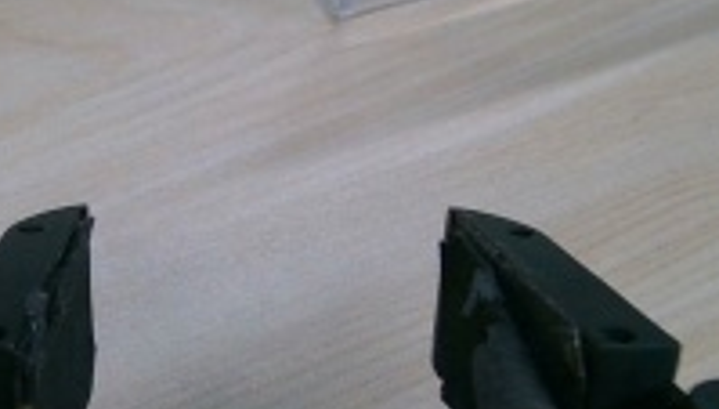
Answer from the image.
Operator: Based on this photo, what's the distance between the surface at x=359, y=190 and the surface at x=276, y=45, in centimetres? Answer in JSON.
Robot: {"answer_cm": 4.0}
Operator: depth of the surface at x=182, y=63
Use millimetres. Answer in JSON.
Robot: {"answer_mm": 166}
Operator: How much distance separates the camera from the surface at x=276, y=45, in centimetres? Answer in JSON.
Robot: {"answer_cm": 17.5}
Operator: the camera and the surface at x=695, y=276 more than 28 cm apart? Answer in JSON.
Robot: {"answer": false}
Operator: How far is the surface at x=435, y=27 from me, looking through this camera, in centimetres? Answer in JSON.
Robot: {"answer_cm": 19.1}
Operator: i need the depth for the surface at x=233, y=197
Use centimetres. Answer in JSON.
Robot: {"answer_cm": 15.1}
